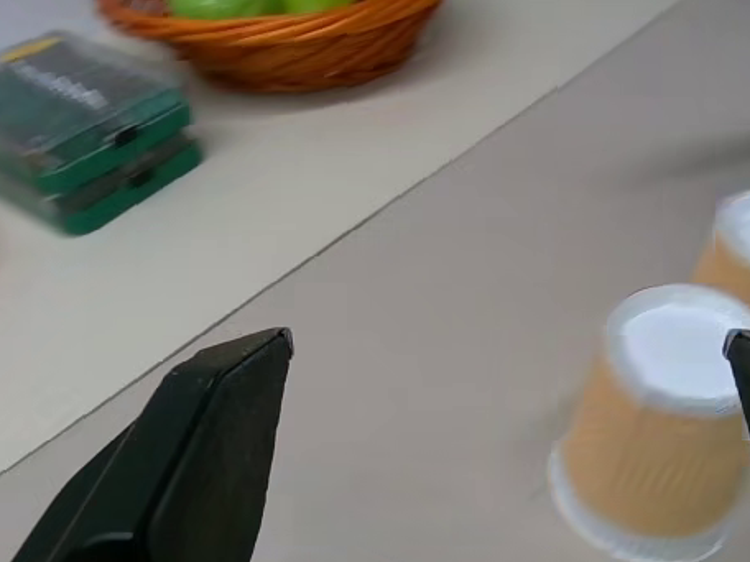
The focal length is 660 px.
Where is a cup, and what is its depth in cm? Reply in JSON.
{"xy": [647, 469], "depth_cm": 20.2}
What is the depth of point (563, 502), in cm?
24.7
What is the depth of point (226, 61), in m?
0.435
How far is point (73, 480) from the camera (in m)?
0.063
